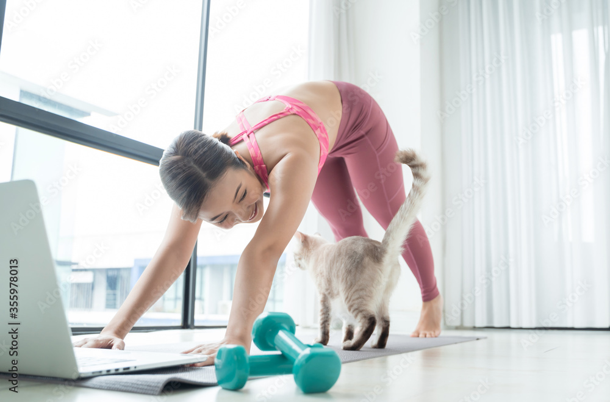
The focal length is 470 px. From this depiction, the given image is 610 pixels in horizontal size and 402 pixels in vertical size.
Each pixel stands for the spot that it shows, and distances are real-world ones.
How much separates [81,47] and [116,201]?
2.54 ft

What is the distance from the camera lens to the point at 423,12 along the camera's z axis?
325cm

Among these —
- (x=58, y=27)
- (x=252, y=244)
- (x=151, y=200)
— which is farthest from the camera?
(x=151, y=200)

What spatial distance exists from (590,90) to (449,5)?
1202mm

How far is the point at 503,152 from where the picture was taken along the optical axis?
3.15 m

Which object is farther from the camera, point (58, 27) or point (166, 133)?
point (166, 133)

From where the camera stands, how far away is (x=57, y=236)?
2195 millimetres

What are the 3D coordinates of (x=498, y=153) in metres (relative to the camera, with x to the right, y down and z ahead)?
(1.31, -0.32, 3.16)

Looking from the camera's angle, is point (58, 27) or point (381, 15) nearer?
point (58, 27)

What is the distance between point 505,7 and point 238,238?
2.45 meters

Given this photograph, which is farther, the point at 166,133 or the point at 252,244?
the point at 166,133

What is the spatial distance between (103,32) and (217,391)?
2.13 m

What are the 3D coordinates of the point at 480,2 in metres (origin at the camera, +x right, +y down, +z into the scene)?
(1.27, -1.44, 3.38)

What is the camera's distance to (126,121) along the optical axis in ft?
7.75

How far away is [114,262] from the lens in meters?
2.49

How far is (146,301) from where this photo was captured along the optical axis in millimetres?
1237

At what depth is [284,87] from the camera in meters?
1.65

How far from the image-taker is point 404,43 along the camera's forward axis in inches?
128

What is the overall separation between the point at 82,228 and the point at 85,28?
3.14ft

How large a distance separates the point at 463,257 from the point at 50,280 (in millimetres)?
2925

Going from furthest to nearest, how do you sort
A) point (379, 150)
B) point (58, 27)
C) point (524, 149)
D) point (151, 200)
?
1. point (524, 149)
2. point (151, 200)
3. point (58, 27)
4. point (379, 150)

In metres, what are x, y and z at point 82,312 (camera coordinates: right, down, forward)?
(-1.10, 0.55, 2.31)

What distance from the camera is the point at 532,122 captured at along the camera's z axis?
3.09 meters
